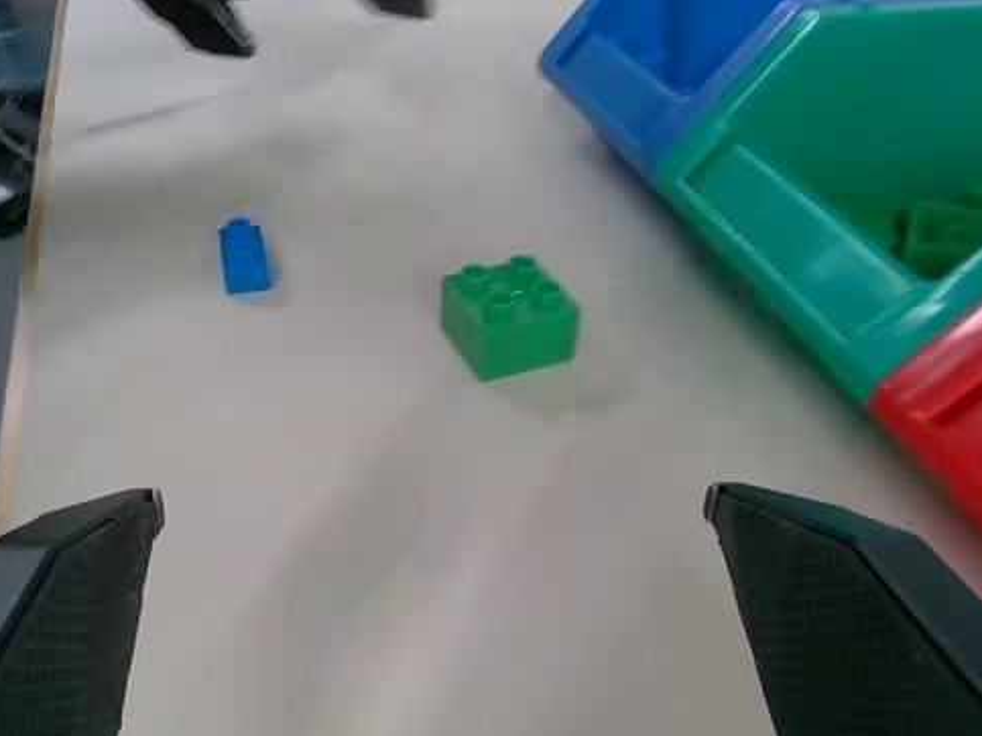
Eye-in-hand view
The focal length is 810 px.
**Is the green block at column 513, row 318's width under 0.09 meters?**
Yep

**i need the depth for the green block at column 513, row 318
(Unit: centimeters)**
23.5 centimeters

